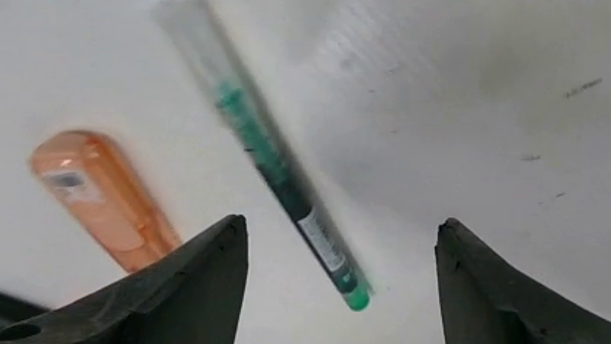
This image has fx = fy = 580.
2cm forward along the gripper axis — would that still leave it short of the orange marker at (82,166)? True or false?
true
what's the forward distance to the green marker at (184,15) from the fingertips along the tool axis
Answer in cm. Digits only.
5.0
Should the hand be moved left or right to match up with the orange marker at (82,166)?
left
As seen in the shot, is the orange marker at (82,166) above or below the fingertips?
above
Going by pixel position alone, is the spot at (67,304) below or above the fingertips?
below
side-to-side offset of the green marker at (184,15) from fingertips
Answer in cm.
left 4.4
